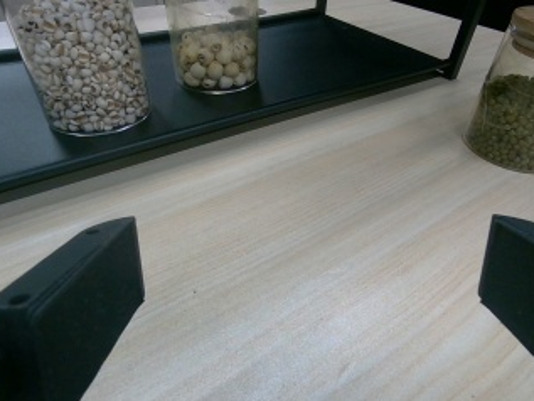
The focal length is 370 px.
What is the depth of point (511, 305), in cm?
8.2
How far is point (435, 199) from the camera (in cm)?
20.7
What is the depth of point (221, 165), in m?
0.221
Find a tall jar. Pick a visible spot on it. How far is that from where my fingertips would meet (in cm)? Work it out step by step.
Where the fingertips would meet: at (313, 209), depth ~ 11.2 cm
Tall jar: at (76, 37), depth ~ 18.3 cm
Forward = object depth - fingertip depth = 18.3 - 11.2 = 7.1 cm
Right of the fingertips ~ -11.3 cm
Down from the fingertips ~ -8.5 cm
Total distance = sqrt(forward**2 + right**2 + down**2) = sqrt(7.1**2 + (-11.3)**2 + (-8.5)**2) = 15.8 cm
